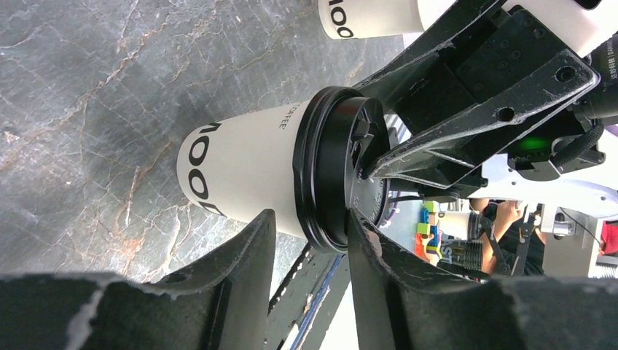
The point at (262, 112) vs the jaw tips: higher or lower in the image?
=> higher
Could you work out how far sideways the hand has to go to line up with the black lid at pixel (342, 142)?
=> right by 0.014 meters
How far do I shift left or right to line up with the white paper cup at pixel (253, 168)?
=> left by 0.028 meters
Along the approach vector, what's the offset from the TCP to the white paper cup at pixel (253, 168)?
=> 0.022 meters
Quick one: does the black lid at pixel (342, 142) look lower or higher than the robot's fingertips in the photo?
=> higher
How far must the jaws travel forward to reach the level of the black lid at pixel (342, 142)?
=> 0.017 meters
